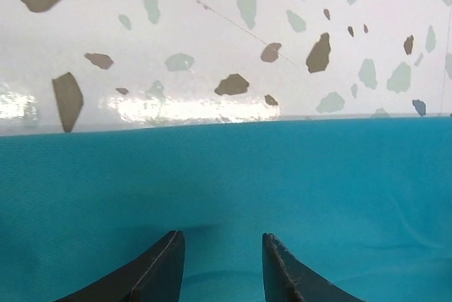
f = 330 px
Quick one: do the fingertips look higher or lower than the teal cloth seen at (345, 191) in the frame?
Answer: Lower.
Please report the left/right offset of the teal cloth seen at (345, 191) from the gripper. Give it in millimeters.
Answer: Right by 75 millimeters.
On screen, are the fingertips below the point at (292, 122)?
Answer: Yes.
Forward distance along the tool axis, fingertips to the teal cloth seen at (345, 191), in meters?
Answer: 0.056 meters.
